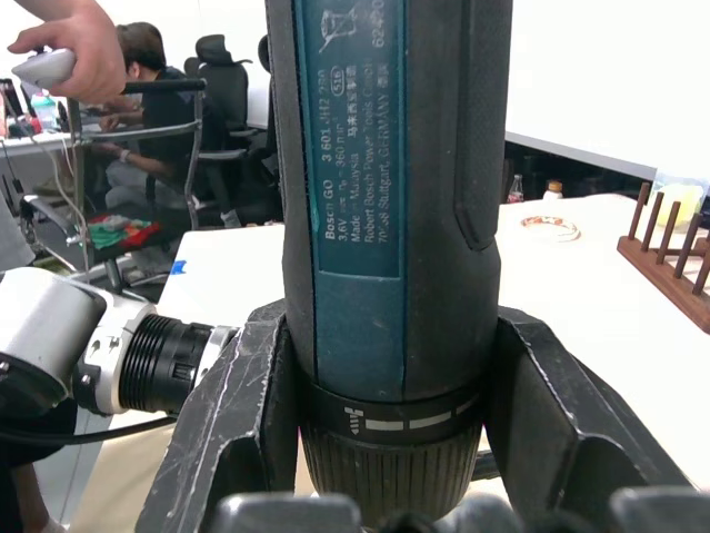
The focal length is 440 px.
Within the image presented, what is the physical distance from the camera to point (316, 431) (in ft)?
0.26

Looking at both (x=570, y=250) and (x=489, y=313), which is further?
(x=570, y=250)

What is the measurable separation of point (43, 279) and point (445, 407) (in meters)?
0.25

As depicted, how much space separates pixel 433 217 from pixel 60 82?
491mm

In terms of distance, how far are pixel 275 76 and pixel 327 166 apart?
0.01 meters

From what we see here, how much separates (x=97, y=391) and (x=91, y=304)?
4.9 centimetres

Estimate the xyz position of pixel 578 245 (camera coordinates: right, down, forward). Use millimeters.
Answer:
(314, -30, 612)

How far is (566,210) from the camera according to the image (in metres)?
0.74

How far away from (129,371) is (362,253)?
220mm

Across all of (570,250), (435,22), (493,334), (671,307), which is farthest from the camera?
(570,250)

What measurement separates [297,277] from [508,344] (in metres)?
0.04

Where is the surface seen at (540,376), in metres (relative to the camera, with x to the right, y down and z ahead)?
(0.027, 0.016, 0.064)

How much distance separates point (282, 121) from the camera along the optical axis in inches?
2.47

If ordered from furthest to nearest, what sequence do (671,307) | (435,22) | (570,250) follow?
(570,250)
(671,307)
(435,22)

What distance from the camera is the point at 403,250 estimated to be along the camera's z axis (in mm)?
61

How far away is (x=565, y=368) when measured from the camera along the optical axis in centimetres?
6.5

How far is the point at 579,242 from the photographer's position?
62.3 cm

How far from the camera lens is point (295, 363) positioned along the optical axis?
76mm

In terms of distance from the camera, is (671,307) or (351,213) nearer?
(351,213)

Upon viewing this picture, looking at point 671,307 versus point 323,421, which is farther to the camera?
point 671,307

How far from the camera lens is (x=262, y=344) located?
71 millimetres

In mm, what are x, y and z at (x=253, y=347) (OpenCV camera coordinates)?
(-16, 13, 70)

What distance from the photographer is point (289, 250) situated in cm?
6.8
